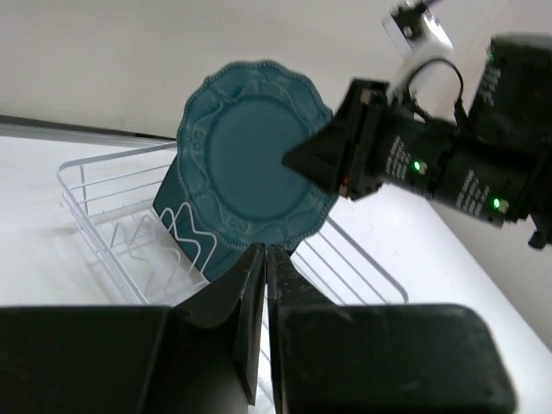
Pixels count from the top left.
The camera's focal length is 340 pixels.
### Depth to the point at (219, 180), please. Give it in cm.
That's 39.0 centimeters.

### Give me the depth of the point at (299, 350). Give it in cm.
3.1 centimeters, roughly.

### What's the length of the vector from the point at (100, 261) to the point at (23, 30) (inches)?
Roughly 14.1 inches.

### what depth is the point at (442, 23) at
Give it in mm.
The camera is 740 millimeters from the point at (442, 23).

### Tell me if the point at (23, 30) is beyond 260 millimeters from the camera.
yes

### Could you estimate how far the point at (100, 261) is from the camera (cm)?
Around 45.4 centimeters.

